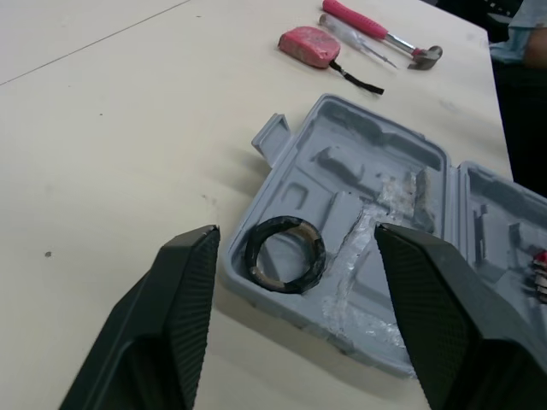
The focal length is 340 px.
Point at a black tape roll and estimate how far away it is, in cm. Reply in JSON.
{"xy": [279, 224], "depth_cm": 18.9}
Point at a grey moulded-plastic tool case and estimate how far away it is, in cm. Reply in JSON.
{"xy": [354, 171], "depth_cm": 24.0}
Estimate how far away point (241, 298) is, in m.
0.173
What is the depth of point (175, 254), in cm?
7.7
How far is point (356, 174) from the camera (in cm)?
24.0
